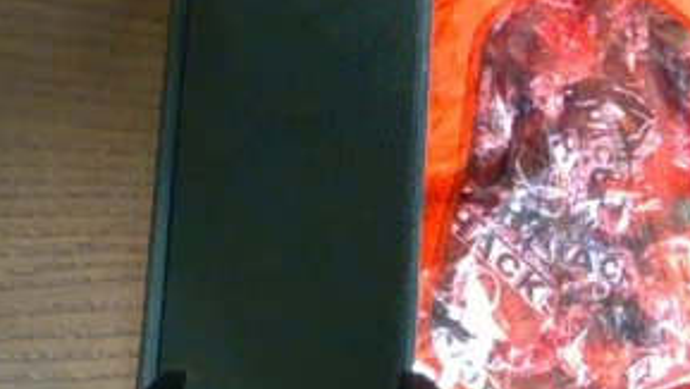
- depth of pixel (328,53)
- 117 mm
- What's the distance to pixel (619,289) from the camera position?
- 146 mm
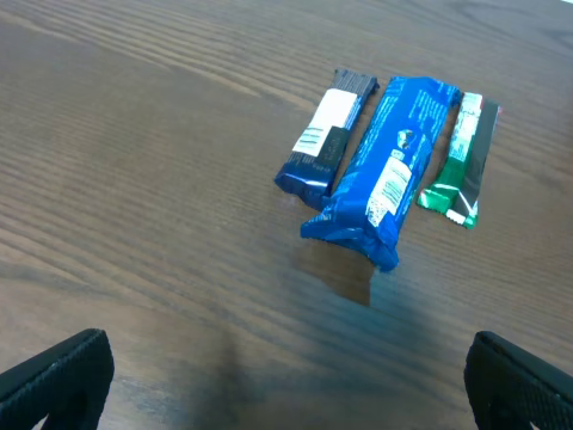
- depth of pixel (191,212)
- 238 mm
- What's the distance to pixel (499,342) from the camera position?
- 85 mm
